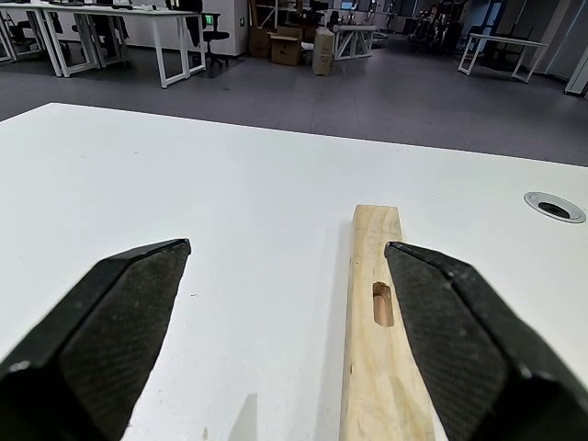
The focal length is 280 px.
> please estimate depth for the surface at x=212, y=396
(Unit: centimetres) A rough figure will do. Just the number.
14
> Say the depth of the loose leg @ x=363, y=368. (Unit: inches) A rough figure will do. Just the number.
5
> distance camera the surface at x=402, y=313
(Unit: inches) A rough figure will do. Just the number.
3
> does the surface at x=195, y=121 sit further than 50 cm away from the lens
no
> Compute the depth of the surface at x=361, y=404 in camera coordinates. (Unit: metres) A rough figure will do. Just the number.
0.12
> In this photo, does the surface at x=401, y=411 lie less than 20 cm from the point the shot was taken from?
yes
